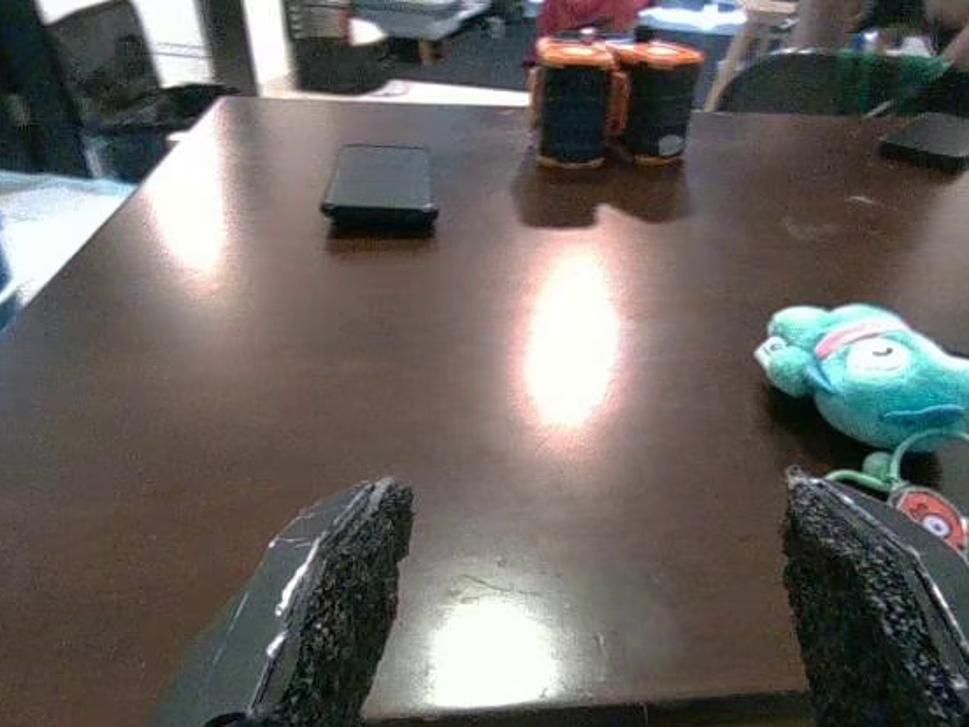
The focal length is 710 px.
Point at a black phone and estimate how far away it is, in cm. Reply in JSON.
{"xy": [380, 188], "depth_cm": 47.7}
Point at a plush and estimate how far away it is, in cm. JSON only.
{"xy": [883, 385], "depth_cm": 27.0}
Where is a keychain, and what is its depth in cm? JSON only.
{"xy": [890, 483], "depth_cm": 26.3}
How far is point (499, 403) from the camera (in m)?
0.310
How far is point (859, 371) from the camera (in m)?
0.279
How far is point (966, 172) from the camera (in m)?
0.615
